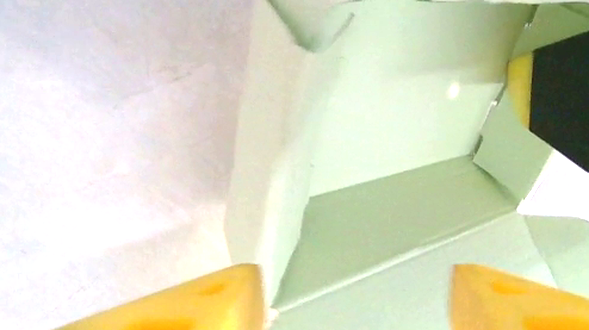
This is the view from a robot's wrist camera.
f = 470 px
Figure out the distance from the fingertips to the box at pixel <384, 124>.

118 mm

